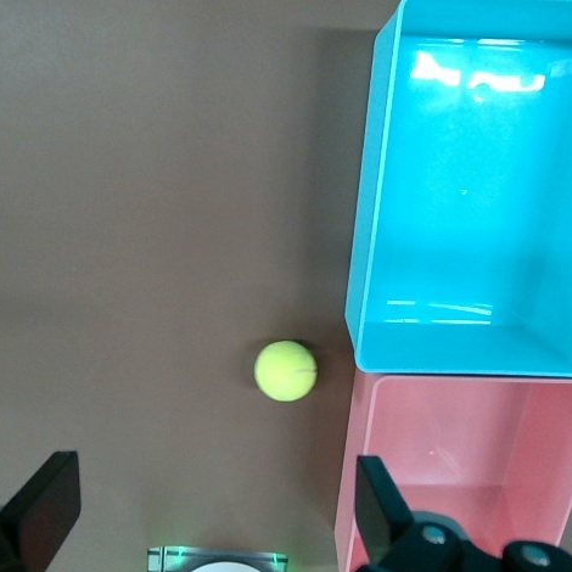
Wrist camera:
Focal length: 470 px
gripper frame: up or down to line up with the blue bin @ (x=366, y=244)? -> Up.
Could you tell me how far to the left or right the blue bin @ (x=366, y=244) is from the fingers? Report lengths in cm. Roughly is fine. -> 12cm right.
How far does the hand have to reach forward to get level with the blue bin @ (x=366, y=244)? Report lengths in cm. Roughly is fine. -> 28cm.
